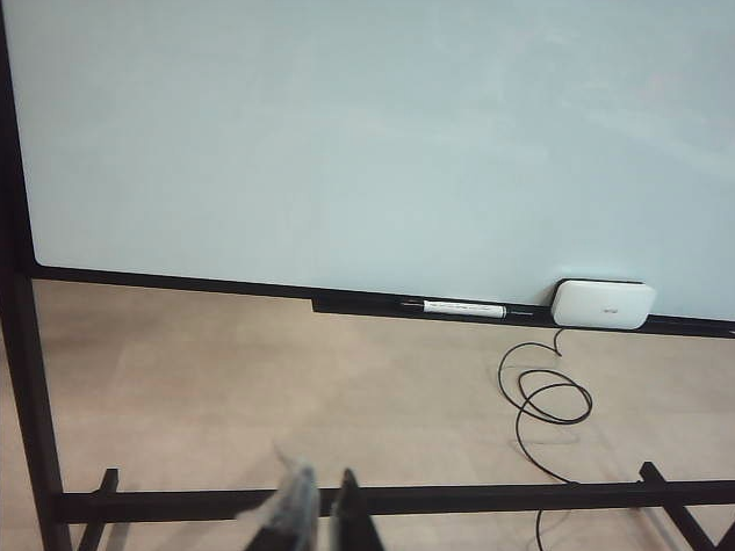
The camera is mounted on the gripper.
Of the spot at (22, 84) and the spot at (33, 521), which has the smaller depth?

spot at (22, 84)

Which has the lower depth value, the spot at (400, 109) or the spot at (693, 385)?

spot at (400, 109)

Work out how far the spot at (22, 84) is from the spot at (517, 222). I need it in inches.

20.6

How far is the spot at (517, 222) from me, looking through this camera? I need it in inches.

24.4

